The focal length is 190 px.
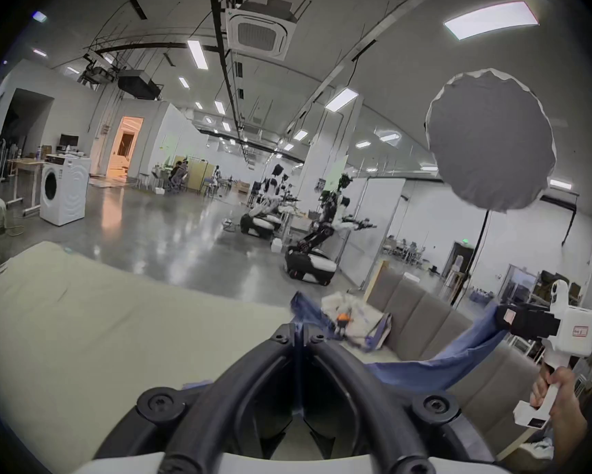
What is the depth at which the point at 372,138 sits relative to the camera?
6662 millimetres

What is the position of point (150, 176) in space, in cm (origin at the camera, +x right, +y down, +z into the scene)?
(-460.8, -195.3, 485.6)

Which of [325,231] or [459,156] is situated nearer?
[459,156]

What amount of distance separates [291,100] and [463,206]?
7939 mm

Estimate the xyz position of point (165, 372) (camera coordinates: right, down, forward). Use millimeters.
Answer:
(-359, 364, 364)

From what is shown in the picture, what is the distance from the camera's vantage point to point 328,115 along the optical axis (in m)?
5.56

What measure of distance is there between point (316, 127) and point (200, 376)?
733.9cm

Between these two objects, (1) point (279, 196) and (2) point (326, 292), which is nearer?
(2) point (326, 292)

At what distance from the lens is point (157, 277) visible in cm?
146.3

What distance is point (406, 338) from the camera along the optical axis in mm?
722

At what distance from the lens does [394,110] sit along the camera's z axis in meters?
5.16

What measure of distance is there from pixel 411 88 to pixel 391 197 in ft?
13.51

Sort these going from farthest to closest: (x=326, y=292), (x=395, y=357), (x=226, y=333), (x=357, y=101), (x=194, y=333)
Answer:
(x=357, y=101) > (x=326, y=292) > (x=395, y=357) > (x=226, y=333) > (x=194, y=333)

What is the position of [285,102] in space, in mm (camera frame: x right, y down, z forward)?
(-406, -5003, 6161)

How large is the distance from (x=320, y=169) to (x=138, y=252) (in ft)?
17.68

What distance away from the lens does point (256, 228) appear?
12.875 ft

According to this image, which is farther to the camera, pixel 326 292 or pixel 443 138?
pixel 326 292

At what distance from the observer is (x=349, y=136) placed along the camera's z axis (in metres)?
5.73

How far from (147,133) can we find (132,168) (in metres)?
1.23

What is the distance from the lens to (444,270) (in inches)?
263.95

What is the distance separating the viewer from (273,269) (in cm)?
266.8

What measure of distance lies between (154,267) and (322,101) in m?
6.91

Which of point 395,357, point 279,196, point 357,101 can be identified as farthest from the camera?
point 357,101
